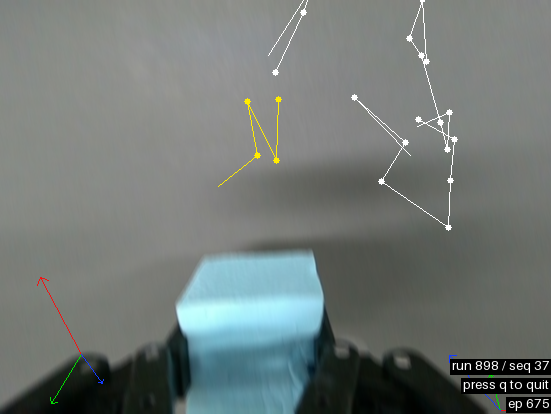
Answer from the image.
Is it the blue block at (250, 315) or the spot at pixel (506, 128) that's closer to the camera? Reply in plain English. The blue block at (250, 315) is closest.
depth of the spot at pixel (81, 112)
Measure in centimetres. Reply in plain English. I'd say 21.2 cm.
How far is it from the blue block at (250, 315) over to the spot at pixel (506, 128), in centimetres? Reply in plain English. I'd say 19.9 cm.
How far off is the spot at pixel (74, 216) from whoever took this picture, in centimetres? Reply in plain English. Around 22.8 cm.
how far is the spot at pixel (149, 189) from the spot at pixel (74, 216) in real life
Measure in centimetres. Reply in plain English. ~5.7 cm
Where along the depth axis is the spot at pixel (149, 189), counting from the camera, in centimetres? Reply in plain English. Around 22.3 cm.
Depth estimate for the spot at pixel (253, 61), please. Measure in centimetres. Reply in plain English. It's roughly 20.4 cm from the lens.
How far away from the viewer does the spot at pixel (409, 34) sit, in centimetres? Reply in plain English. Approximately 19.9 cm.
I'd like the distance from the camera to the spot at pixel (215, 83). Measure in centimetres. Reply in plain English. The camera is 20.7 cm from the spot at pixel (215, 83).
